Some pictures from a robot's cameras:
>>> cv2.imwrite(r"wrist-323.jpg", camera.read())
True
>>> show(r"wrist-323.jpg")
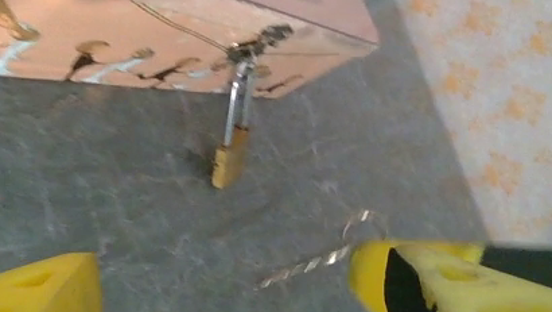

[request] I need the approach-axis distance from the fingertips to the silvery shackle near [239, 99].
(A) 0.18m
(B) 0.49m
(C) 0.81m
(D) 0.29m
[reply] (A) 0.18m
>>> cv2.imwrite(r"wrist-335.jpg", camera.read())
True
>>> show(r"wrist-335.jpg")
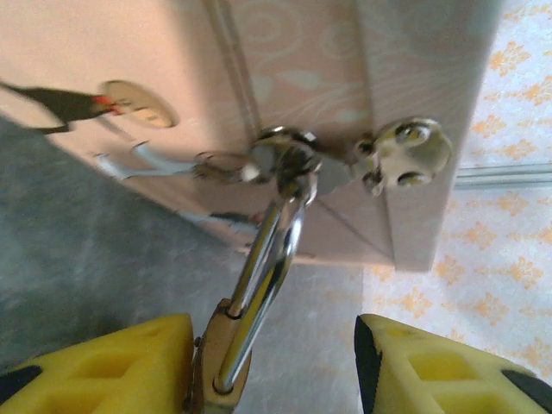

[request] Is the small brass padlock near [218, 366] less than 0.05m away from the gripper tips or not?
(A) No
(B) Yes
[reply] (B) Yes
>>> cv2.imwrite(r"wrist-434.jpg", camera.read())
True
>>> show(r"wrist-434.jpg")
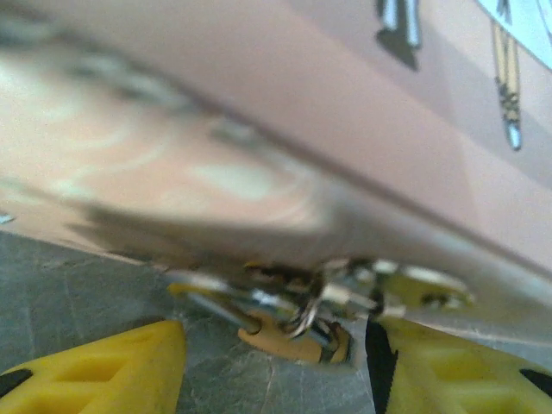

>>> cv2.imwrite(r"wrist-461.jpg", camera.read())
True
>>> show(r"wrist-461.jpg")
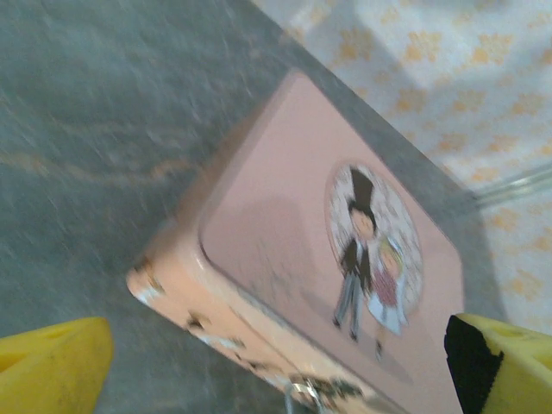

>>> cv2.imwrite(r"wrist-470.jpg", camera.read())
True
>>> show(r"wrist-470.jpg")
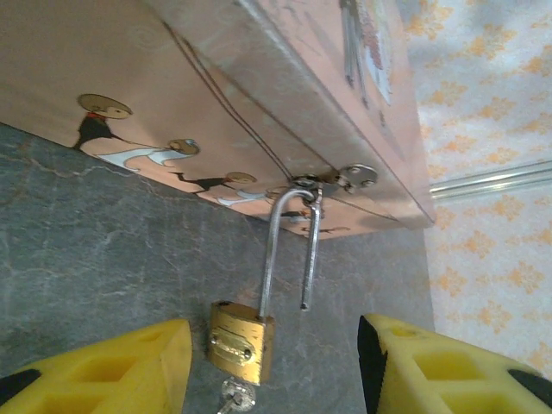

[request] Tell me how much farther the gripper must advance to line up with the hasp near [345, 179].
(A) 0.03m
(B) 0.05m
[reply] (B) 0.05m
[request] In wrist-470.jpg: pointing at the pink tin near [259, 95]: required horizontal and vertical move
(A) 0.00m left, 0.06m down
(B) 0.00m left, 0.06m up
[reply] (B) 0.00m left, 0.06m up
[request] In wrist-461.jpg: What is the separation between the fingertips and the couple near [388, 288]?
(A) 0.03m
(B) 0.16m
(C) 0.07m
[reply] (B) 0.16m
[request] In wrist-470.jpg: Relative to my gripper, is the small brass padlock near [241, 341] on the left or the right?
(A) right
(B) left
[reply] (B) left
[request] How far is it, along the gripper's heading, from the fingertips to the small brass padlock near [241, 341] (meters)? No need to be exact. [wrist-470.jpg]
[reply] 0.03m
